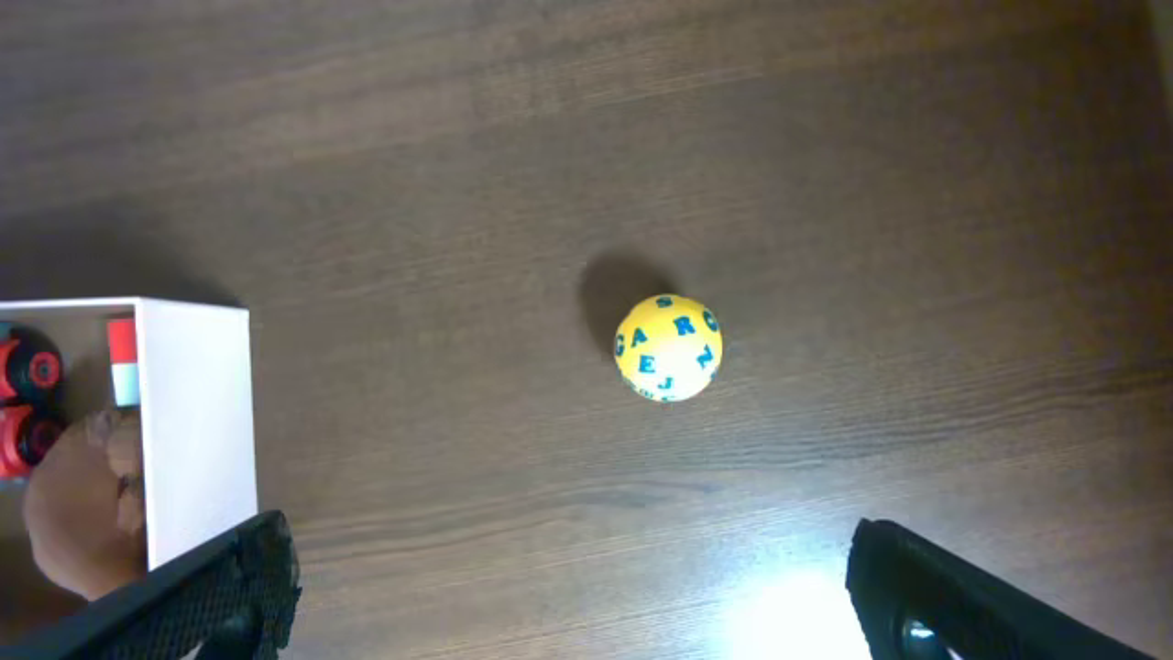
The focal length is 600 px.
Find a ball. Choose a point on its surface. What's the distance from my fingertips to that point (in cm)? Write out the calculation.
Where the fingertips would meet: at (579, 546), depth ≈ 9.5 cm
Ball: at (669, 347), depth ≈ 34.2 cm
Ahead = object depth - fingertip depth = 34.2 - 9.5 = 24.7 cm
Right of the fingertips ≈ 5.1 cm
Down from the fingertips ≈ -2.4 cm
Straight-line distance = sqrt(ahead^2 + right^2 + down^2) = sqrt(24.7^2 + 5.1^2 + (-2.4)^2) = 25.3 cm
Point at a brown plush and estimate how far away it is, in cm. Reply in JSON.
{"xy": [83, 497], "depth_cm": 32.2}
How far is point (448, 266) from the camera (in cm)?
40.4
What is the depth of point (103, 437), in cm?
32.7
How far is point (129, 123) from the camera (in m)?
0.400
